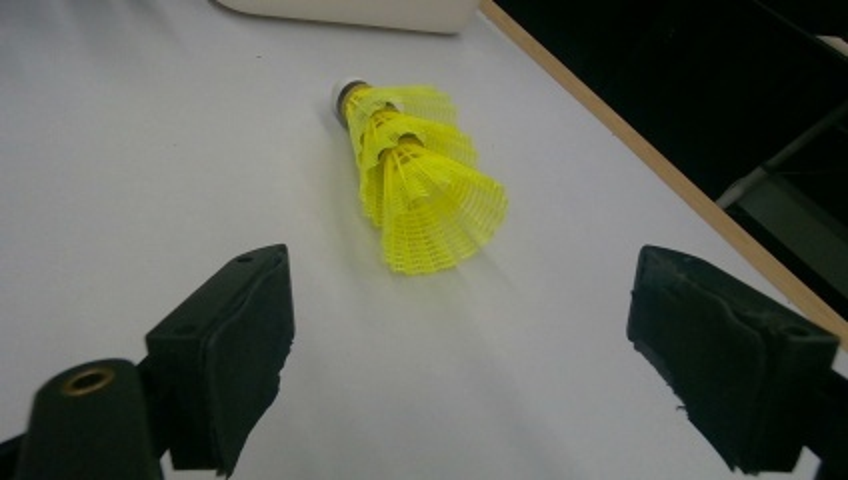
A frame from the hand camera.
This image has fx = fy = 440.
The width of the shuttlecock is 5.9 centimetres.
